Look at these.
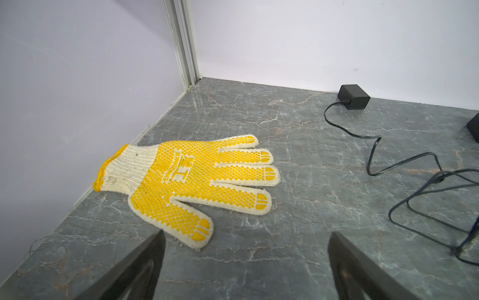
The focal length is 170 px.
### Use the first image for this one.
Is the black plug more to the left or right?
Right

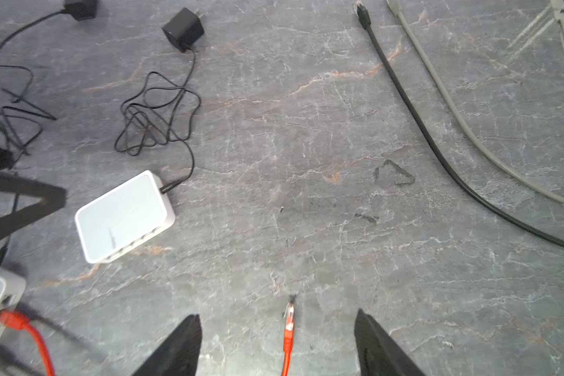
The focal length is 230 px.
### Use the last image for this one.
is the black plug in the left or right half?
Left

